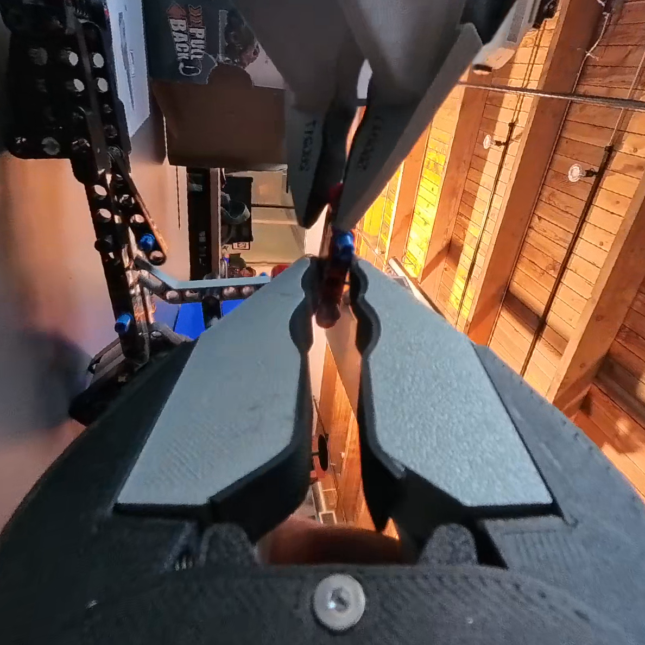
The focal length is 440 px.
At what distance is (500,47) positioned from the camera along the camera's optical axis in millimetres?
2805

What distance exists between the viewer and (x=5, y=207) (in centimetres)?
13.3

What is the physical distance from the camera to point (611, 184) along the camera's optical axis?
2983 millimetres

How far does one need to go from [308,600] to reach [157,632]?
0.64 inches

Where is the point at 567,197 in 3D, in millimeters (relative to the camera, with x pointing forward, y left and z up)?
(3376, -1962, 1008)

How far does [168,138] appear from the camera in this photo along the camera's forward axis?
482 mm

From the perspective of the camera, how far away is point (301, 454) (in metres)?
0.076

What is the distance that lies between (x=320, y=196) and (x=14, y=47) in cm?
9.7

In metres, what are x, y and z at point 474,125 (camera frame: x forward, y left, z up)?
(4.498, -1.624, 2.114)

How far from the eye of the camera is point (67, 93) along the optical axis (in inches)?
5.18

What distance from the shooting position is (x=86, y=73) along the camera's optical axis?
13.1 centimetres

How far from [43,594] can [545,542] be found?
0.065 metres

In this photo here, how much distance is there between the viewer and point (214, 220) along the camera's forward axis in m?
1.917

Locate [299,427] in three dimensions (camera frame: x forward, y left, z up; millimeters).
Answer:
(76, 4, -18)

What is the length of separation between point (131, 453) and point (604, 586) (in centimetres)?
7.0

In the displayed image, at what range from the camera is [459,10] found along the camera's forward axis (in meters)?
0.110
